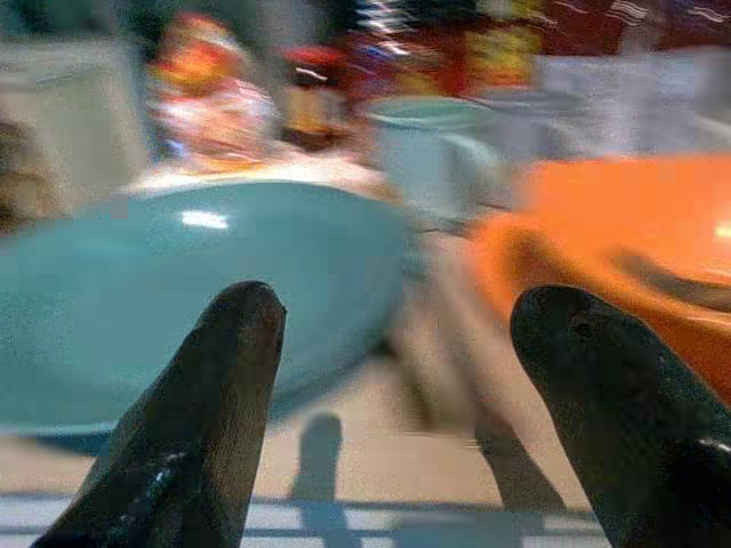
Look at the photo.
how far away is the surface at (465, 416) from the camera in this shot
About 17.7 centimetres.
Which one's further back, the surface at (597, 280) or the surface at (448, 47)?
The surface at (448, 47).
Tell me: the surface at (340, 120) or the surface at (268, 351), which is nearer the camera?
The surface at (268, 351).
